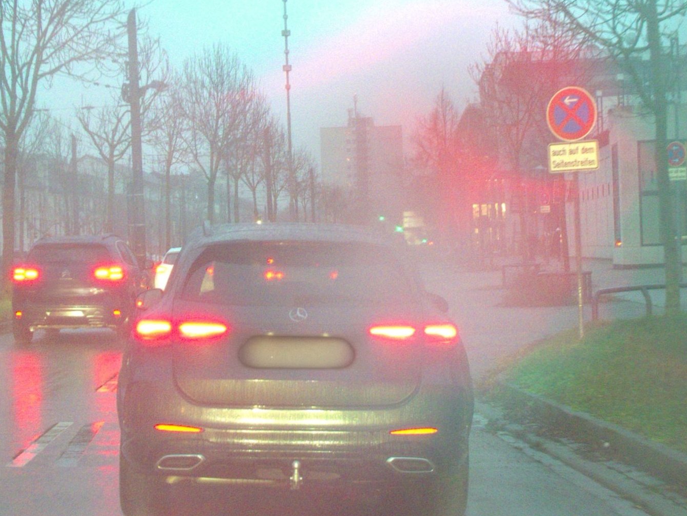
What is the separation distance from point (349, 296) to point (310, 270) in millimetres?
218

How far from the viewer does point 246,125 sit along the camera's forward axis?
837 cm

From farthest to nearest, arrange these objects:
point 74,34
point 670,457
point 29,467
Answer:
point 74,34, point 670,457, point 29,467

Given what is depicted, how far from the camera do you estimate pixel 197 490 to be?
328 inches

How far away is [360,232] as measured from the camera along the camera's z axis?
8417 millimetres

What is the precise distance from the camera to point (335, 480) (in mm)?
8385

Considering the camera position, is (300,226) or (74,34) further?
(74,34)

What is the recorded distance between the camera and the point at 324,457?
27.4ft

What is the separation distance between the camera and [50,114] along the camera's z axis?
122 feet

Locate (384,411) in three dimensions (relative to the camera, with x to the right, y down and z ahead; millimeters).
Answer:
(194, 723, 8370)

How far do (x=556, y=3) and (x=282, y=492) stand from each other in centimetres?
1202

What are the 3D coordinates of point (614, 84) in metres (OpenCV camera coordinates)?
(2.98, -1.89, 19.42)

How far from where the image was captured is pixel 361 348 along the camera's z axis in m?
8.41

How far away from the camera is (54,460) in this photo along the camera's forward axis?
8.23 metres

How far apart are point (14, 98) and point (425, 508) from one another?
29.3 meters

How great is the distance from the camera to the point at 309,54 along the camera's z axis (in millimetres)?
8323

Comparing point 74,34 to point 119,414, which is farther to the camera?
point 74,34

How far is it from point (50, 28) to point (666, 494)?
27230 millimetres

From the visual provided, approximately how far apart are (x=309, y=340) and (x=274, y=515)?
835 millimetres

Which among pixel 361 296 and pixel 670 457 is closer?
pixel 361 296

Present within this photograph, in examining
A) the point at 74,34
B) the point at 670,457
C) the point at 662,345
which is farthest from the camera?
the point at 74,34

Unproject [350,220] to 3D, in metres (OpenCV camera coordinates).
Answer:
(0.03, -0.18, 8.48)

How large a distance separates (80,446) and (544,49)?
39.7 ft
